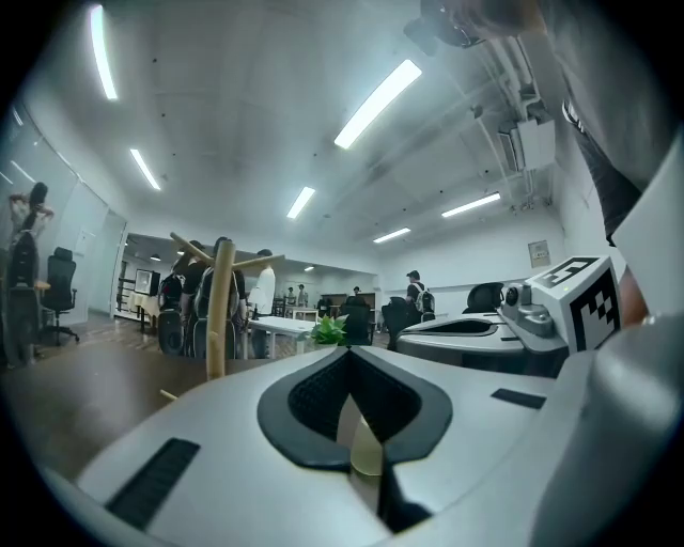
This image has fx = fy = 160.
**Say the depth of the spot at 252,323. Report lengths in meters. A rough figure will do. Tell me briefly.**
Around 1.5m.

**Given 3.5m, is the spot at 313,297 nearer the camera than that?**
No.

**Find the distance between the spot at 407,317 and the spot at 324,220. Report lengths in meters. A rough figure will do. Tell me briefly.**
My estimate is 3.9m.

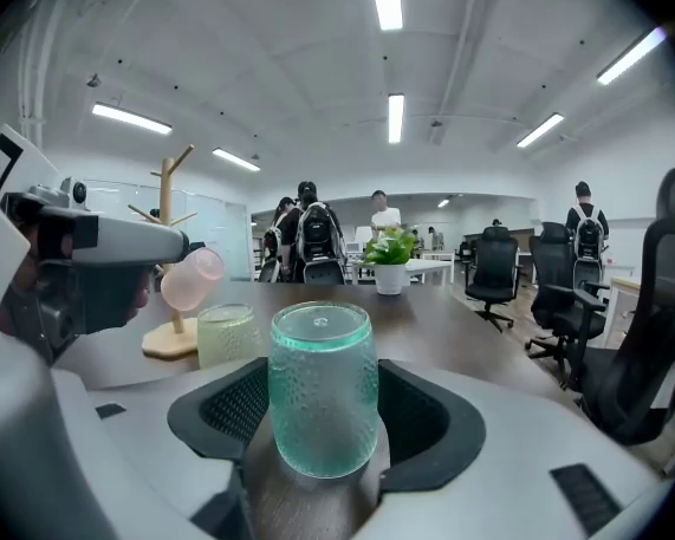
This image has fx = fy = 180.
**Say the depth of the spot at 454,290. Report lengths in meters. A rough figure will do. Tell me briefly.**
Around 3.3m.

**Given 0.6m, is the spot at 427,339 nearer the camera than that?**
Yes.

**Find the distance between the spot at 202,241 and the spot at 459,209. Report lengths in meters. A rough figure will do. Tell me briefly.**
My estimate is 7.7m.

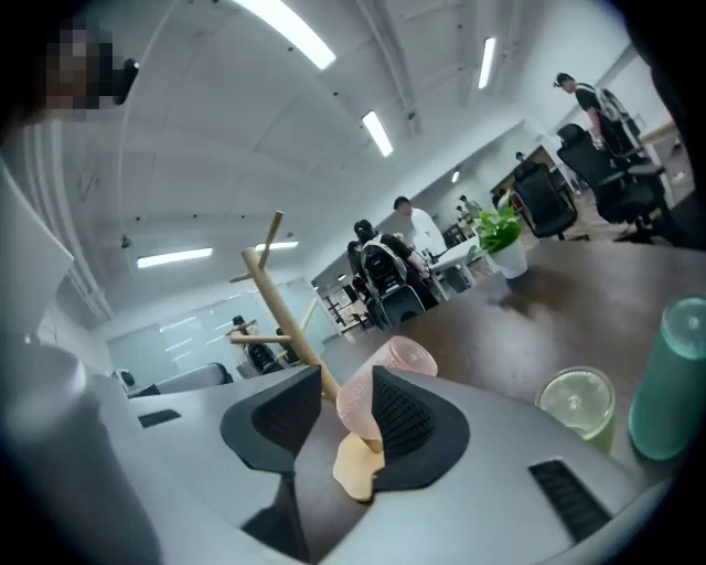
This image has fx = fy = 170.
**Say the depth of the spot at 212,258. Report lengths in meters. A rough figure will do. Tell me briefly.**
Around 3.2m.

**Given 7.3m, is the spot at 299,249 nearer the camera than that?**
Yes.

**Find the distance between the spot at 333,232 and the spot at 370,249. Report lengths in meters. A rough figure will do. Tell me briefly.**
My estimate is 3.8m.

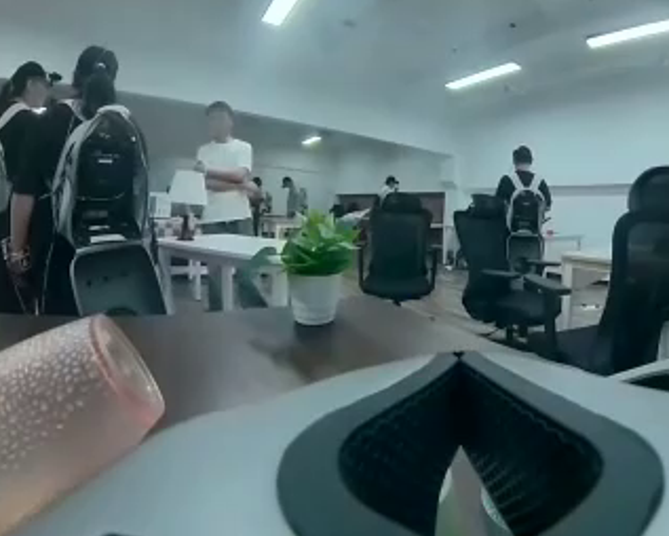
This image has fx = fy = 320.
**Say the depth of the spot at 427,138. Report lengths in meters. A rough figure will do. Tell me briefly.**
Around 5.2m.

**Given 2m, is the spot at 372,146 nearer the camera than that?**
No.

**Find the distance between the spot at 644,304 and the spot at 372,146. Report lengths in meters. A rough figure will do. Tell me briefly.**
My estimate is 5.6m.

